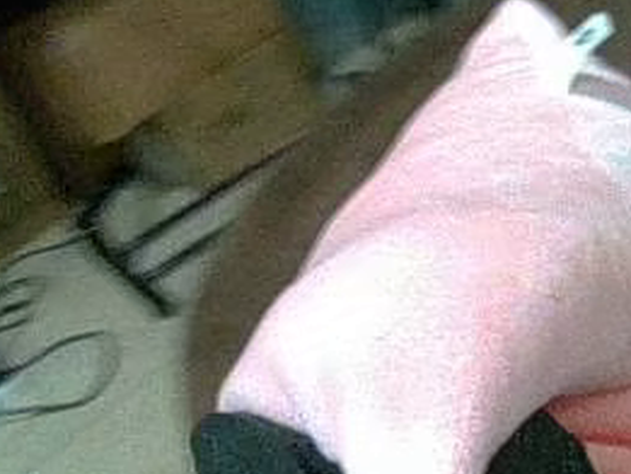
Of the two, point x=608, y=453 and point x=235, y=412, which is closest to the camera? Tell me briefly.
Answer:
Point x=235, y=412 is closer to the camera.
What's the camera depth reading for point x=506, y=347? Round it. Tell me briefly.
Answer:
Somewhere near 8 cm.
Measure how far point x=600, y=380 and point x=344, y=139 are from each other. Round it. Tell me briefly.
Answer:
49 cm
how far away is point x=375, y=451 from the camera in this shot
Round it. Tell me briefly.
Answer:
Estimated at 7 cm.
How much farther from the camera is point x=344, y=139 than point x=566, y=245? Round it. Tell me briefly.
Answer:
It's 49 cm deeper.
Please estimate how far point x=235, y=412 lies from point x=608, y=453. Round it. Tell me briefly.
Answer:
About 5 cm, straight-line.
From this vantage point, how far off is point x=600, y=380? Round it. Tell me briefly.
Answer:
10 cm.
